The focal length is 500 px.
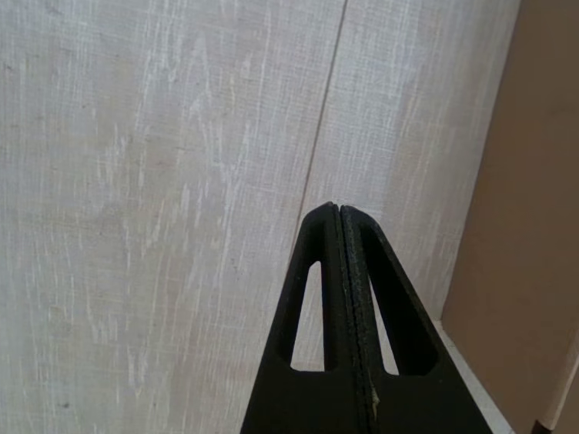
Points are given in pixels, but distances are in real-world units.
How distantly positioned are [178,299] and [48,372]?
0.101 m

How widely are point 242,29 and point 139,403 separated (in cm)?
25.4

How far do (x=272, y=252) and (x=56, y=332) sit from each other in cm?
14.9

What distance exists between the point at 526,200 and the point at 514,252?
2.9 cm

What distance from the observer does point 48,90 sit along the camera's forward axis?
27.5cm

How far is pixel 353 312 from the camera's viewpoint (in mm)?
92

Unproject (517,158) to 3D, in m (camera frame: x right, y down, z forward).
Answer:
(0.125, -0.032, 0.275)

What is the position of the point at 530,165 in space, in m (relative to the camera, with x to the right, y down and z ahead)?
(0.126, -0.027, 0.261)

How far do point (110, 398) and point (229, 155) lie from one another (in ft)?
0.618

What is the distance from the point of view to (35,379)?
0.328m

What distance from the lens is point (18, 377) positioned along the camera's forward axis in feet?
1.070

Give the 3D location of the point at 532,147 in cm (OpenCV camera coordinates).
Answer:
(12.8, -3.6, 26.2)

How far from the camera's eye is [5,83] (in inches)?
10.69

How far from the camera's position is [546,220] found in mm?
244

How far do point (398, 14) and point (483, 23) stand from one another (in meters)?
0.051

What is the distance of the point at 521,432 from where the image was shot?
0.241 metres

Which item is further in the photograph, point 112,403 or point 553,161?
point 112,403

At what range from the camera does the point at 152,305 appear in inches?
12.64

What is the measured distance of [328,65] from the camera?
28.8 centimetres
